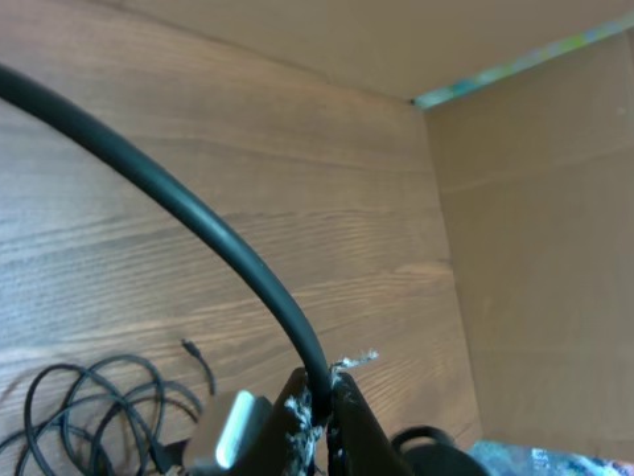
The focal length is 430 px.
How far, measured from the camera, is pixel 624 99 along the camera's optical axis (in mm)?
786

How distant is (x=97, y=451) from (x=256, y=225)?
32.7cm

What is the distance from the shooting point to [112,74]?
0.50 m

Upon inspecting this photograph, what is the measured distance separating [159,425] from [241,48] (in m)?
0.53

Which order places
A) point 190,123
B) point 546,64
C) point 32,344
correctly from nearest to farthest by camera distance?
point 32,344
point 190,123
point 546,64

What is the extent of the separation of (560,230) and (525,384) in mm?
350

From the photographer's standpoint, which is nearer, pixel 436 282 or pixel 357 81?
pixel 357 81

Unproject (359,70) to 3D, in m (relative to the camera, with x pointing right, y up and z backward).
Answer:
(0.081, 0.314, -0.804)

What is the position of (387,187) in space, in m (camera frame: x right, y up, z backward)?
(0.146, 0.104, -0.881)

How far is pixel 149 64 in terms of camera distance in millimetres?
540

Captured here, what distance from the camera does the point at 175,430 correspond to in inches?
19.02

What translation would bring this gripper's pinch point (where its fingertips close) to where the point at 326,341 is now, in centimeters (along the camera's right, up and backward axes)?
(1.5, -13.0, -58.5)

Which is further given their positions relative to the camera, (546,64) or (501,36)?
(546,64)

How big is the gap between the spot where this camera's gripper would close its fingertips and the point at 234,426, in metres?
0.13

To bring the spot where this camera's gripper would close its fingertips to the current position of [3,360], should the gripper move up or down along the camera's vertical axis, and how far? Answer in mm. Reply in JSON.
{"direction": "down", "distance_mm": 75}

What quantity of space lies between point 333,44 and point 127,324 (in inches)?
20.43

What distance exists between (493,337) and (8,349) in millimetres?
914

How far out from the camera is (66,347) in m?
0.42

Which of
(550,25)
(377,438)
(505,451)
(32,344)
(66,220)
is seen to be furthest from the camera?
(505,451)

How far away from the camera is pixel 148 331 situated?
48.1cm

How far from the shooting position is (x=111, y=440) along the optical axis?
0.43m

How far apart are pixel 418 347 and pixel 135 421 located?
57.0 cm

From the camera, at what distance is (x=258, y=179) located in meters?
0.64

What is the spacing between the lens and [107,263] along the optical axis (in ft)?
1.52

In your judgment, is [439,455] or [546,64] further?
[546,64]

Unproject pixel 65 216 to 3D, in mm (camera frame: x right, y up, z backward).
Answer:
(-256, 22, -441)

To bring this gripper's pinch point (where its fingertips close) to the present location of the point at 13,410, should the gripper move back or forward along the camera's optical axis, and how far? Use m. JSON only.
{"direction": "forward", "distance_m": 0.288}
